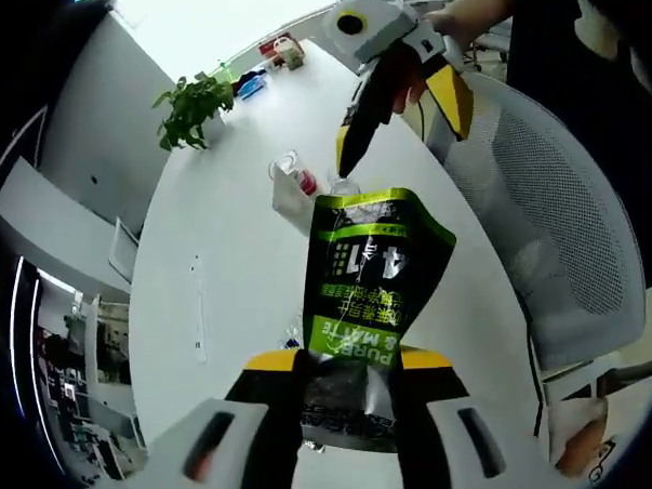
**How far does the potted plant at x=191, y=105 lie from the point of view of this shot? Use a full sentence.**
The camera sees the potted plant at x=191, y=105 at a depth of 25.2 inches.

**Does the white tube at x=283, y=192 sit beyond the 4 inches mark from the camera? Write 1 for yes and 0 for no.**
1

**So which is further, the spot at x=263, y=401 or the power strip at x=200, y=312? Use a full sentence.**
Looking at the spot at x=263, y=401 and the power strip at x=200, y=312, the one further back is the power strip at x=200, y=312.

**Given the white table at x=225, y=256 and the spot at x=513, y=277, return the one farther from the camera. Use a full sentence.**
Of the white table at x=225, y=256 and the spot at x=513, y=277, the more remote from the camera is the white table at x=225, y=256.

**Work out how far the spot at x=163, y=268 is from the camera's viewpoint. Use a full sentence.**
Relative to the camera, the spot at x=163, y=268 sits at a depth of 24.3 inches.

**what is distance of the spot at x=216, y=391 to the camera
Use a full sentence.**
The spot at x=216, y=391 lies at roughly 14.1 inches from the camera.

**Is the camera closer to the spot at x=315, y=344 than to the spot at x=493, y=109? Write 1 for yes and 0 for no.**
1

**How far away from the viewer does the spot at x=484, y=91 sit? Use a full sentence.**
The range from the camera to the spot at x=484, y=91 is 8.4 inches.

